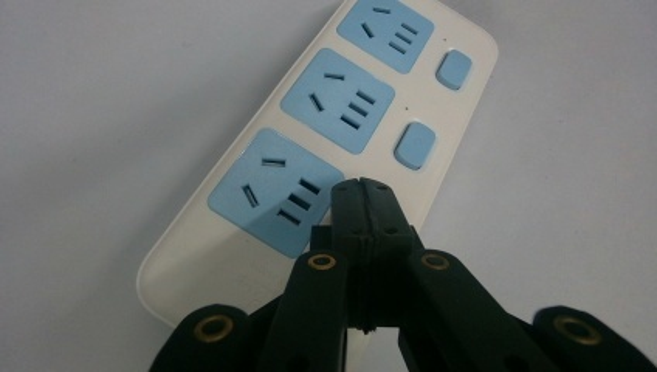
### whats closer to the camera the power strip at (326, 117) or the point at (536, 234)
It looks like the power strip at (326, 117) is nearer.

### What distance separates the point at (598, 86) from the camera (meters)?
That's 0.198 metres.

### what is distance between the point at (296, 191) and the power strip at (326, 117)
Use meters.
About 0.030 metres apart.

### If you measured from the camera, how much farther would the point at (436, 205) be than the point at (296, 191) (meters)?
It's 0.044 metres farther away.

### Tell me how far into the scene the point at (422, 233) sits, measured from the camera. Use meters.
About 0.150 metres.

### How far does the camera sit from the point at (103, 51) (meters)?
0.144 metres or so.

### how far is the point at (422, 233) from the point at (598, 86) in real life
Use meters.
Close to 0.152 metres.

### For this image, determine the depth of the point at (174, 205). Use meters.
0.132 metres.

